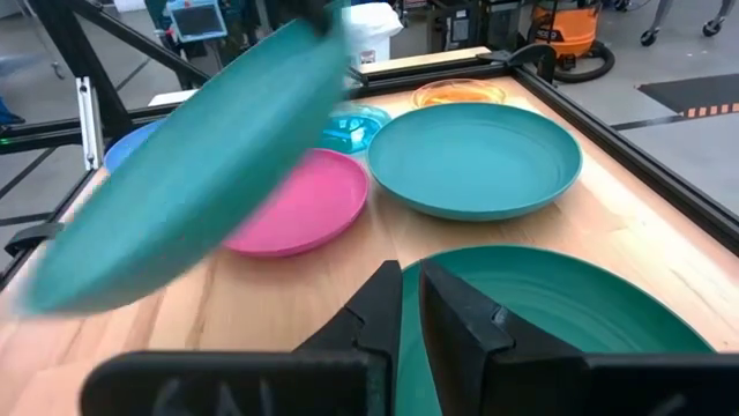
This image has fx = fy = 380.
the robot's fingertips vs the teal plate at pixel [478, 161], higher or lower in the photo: lower
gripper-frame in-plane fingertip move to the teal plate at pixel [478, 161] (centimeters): 12.6 to the right, 5.5 down
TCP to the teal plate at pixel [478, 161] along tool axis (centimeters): 37.9
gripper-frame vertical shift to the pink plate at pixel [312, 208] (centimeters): 9.6 down
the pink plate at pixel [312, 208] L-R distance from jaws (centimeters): 8.0 to the left
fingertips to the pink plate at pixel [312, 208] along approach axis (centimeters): 31.5
